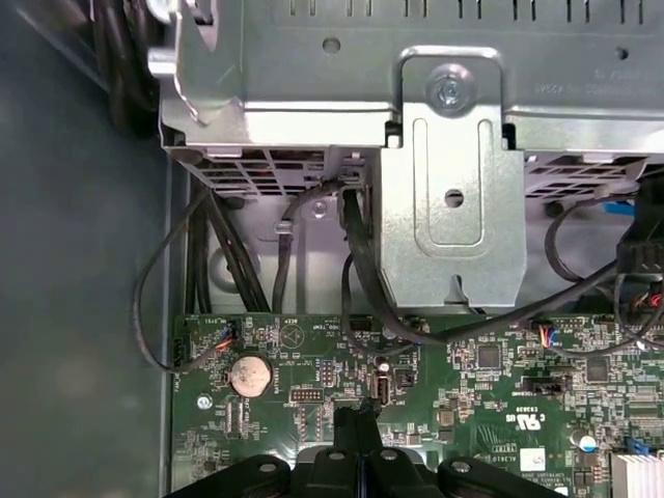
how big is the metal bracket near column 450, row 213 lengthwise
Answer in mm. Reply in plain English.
The physical length of the metal bracket near column 450, row 213 comes to roughly 80 millimeters.
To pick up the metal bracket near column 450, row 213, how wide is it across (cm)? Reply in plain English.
Width-wise, the metal bracket near column 450, row 213 comes in at 4.8 centimeters.
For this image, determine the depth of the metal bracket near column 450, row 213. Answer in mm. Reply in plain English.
The metal bracket near column 450, row 213 has a depth from the camera of 136 millimeters.
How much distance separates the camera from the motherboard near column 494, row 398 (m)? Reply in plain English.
The estimated depth of the motherboard near column 494, row 398 from the camera is 0.214 meters.
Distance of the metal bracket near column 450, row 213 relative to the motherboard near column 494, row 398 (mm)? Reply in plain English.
The straight-line distance between the motherboard near column 494, row 398 and the metal bracket near column 450, row 213 is 127 millimeters.
